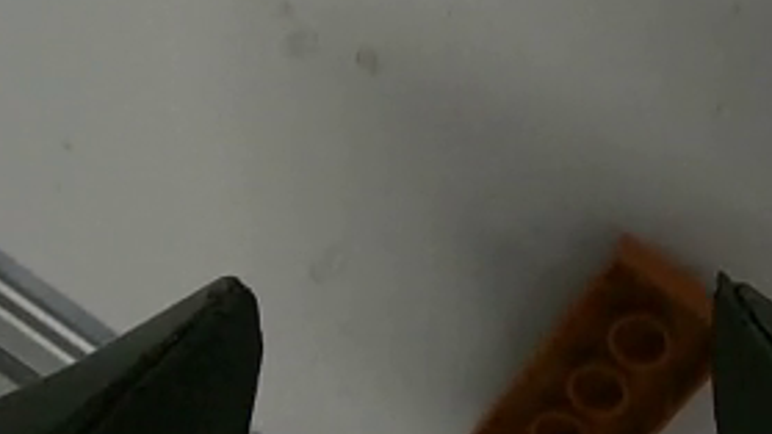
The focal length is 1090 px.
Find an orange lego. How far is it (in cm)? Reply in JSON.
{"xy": [623, 360], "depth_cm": 22.7}
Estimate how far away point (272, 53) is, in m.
0.228
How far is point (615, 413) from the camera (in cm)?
23.2
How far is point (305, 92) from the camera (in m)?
0.230
